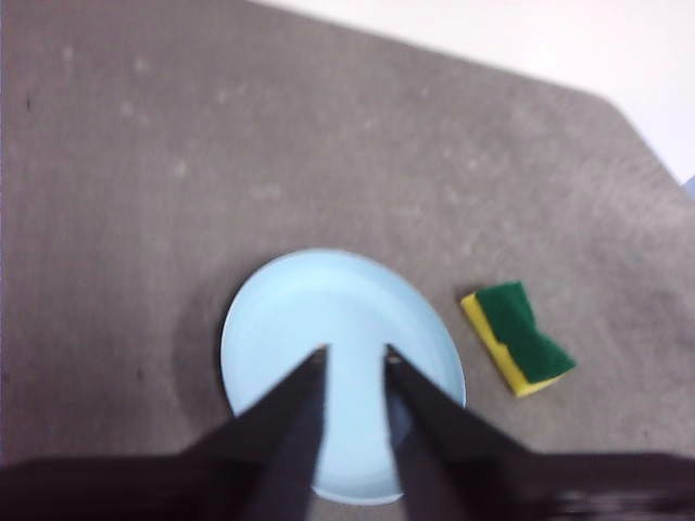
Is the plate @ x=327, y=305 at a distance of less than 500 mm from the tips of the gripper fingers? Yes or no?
Yes.
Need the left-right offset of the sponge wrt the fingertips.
Approximately 161 mm right.
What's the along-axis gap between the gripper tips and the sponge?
Still 308 mm.
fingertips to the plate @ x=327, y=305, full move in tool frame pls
It's 25 mm left, 114 mm down and 272 mm forward.
